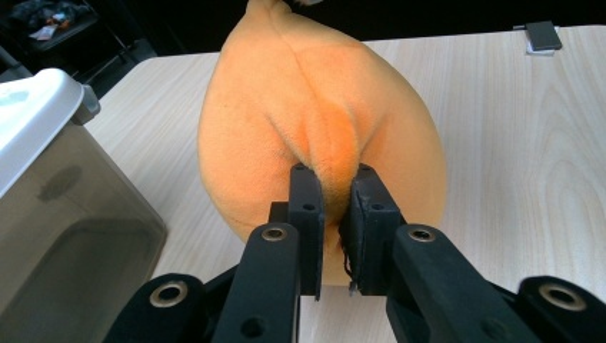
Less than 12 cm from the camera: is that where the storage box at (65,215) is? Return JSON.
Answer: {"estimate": false}
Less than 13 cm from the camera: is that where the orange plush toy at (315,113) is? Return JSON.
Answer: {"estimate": true}
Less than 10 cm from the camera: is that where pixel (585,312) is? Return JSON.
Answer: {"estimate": true}
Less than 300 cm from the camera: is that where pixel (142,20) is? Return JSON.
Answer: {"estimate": true}
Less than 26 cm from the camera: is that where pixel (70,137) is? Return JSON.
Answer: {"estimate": true}
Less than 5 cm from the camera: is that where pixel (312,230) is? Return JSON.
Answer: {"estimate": false}
